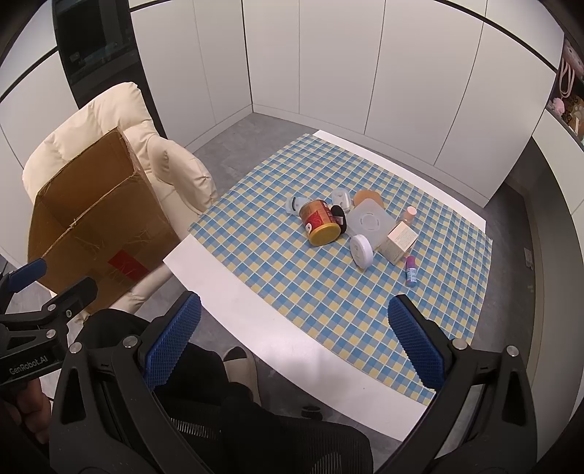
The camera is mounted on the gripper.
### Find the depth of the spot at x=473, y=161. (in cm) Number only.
89.9

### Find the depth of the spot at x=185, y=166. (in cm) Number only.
44.0

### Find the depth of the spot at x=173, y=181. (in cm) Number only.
51.0

